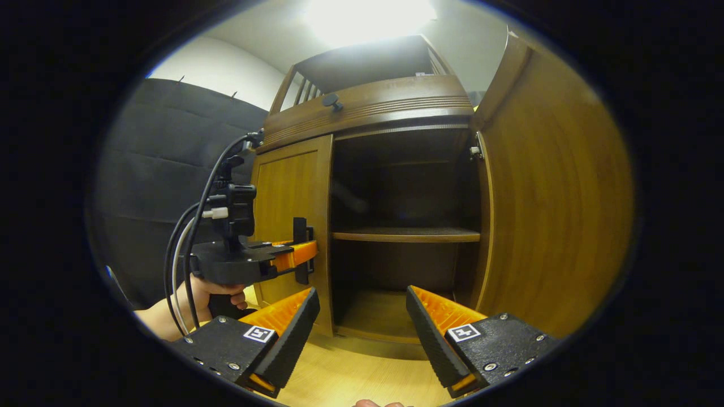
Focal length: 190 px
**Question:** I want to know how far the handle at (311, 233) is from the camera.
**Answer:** The range from the camera to the handle at (311, 233) is 26.3 cm.

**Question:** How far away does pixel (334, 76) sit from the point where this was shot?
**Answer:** From the lens, pixel (334, 76) is about 48.4 cm away.

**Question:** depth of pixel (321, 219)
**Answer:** The distance from the camera to pixel (321, 219) is 26.3 cm.

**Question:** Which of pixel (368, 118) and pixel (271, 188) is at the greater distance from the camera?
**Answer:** Of pixel (368, 118) and pixel (271, 188), the more remote from the camera is pixel (271, 188).

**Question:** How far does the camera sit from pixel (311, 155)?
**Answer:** The estimated depth of pixel (311, 155) from the camera is 28.4 cm.

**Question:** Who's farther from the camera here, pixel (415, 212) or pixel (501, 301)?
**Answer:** Comparing how far pixel (415, 212) and pixel (501, 301) are from the camera, the farther is pixel (415, 212).

